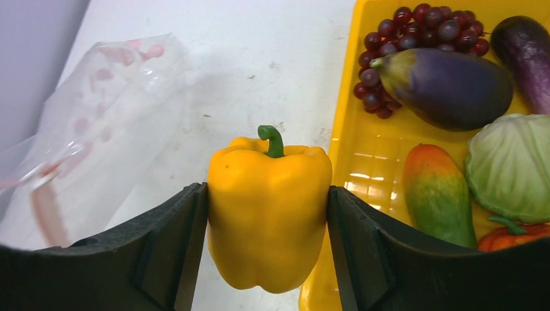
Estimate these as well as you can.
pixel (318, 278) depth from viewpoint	29 cm
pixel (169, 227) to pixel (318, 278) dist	24 cm
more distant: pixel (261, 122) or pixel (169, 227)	pixel (261, 122)
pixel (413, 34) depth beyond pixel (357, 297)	22 cm
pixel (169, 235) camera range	9 cm
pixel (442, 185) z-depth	26 cm
